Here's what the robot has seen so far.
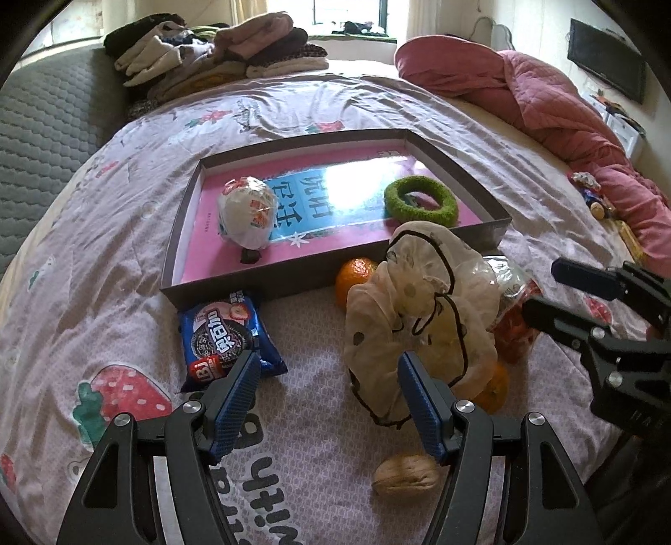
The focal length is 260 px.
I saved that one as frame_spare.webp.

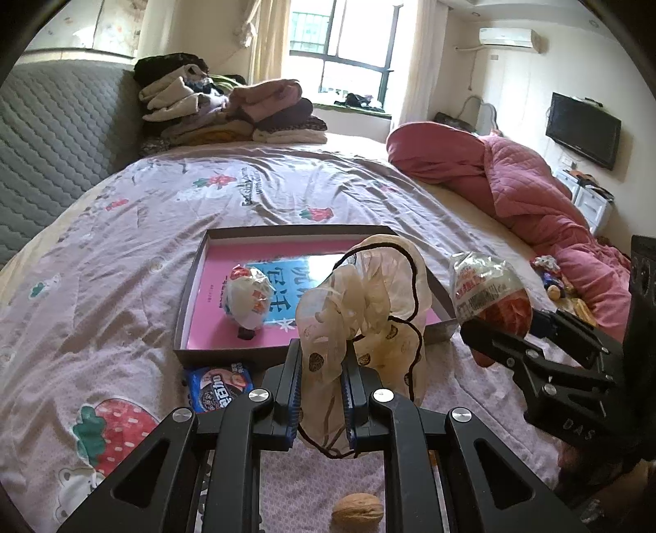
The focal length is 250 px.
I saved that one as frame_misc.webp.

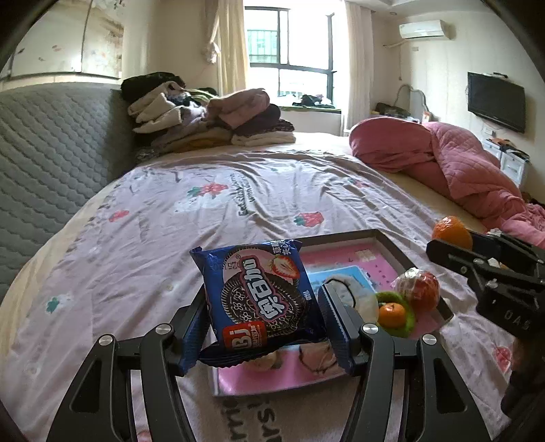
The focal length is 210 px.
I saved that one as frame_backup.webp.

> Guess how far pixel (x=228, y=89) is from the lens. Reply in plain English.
2.051 m, roughly.
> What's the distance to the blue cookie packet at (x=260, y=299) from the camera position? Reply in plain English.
Depth: 0.097 m.
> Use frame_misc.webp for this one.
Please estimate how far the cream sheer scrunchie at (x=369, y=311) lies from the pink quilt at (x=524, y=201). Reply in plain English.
Just about 0.755 m.
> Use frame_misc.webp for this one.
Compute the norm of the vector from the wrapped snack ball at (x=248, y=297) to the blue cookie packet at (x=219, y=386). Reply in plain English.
Roughly 0.088 m in a straight line.
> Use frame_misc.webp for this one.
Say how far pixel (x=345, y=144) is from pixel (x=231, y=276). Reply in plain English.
Estimated: 1.206 m.
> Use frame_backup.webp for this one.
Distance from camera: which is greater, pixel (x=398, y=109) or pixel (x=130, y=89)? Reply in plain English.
It would be pixel (x=398, y=109).
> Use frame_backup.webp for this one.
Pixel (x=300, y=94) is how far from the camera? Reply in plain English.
Approximately 2.791 m.
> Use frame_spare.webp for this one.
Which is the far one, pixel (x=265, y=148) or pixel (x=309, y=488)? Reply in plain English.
Pixel (x=265, y=148) is further away.
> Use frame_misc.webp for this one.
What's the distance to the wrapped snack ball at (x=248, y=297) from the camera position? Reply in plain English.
About 0.232 m.
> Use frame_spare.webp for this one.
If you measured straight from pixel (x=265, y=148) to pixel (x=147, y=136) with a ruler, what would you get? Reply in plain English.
Straight line: 0.445 m.
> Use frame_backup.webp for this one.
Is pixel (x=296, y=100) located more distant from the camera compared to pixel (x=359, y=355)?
Yep
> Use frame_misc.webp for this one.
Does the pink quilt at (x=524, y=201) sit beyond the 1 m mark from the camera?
Nope
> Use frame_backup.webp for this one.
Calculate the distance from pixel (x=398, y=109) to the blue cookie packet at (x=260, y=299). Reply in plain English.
Around 3.547 m.
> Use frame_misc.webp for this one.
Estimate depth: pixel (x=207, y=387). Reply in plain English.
Approximately 0.176 m.
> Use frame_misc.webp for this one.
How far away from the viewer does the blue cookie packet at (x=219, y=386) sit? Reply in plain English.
Depth: 0.180 m.
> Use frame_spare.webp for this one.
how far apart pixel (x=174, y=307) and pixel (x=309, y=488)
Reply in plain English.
Looks like 0.168 m.
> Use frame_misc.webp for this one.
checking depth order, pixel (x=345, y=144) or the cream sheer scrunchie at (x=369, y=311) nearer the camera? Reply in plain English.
The cream sheer scrunchie at (x=369, y=311), it seems.
